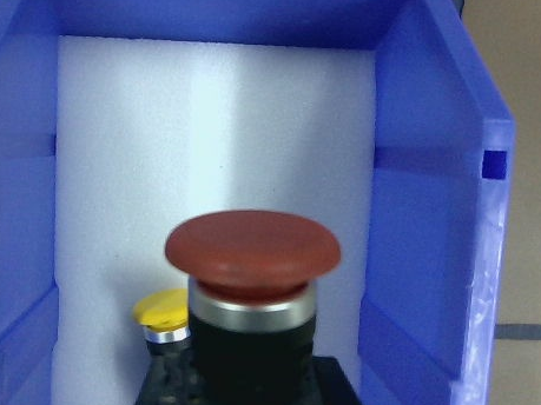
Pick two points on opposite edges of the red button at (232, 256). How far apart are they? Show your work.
True size ≈ 4.3 cm
Edge pixels: (166, 256), (340, 256)
Apparent size = 340 - 166 = 174 px
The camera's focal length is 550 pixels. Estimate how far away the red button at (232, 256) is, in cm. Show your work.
Depth = focal length × true size / apparent size = 550 × 4.3 / 174 = 13.6 cm
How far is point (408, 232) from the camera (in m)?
0.259
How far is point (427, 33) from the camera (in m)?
0.244
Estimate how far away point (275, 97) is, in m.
0.300
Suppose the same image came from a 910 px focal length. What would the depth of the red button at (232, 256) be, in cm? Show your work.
Depth = focal length × true size / apparent size = 910 × 4.3 / 174 = 22.5 cm
